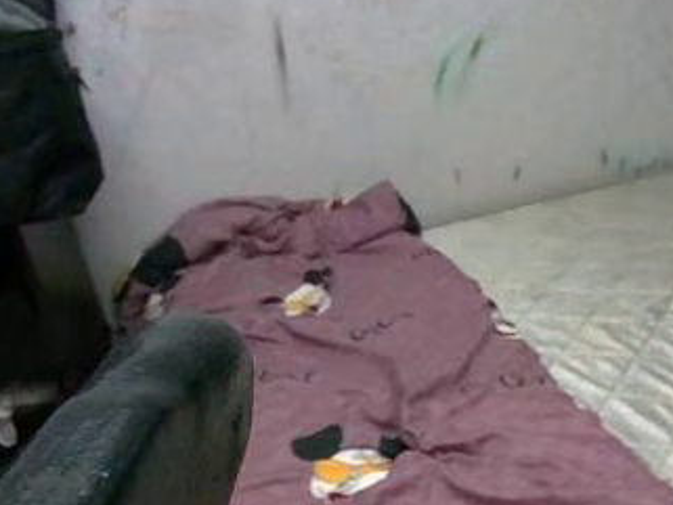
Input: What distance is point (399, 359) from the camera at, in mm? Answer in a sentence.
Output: I'd say 1002 mm.
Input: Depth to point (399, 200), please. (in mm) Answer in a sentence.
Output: It's 1420 mm away.
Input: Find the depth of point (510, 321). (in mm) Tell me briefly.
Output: Close to 1100 mm.
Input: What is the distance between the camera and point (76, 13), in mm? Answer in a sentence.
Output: The camera is 1377 mm from point (76, 13).
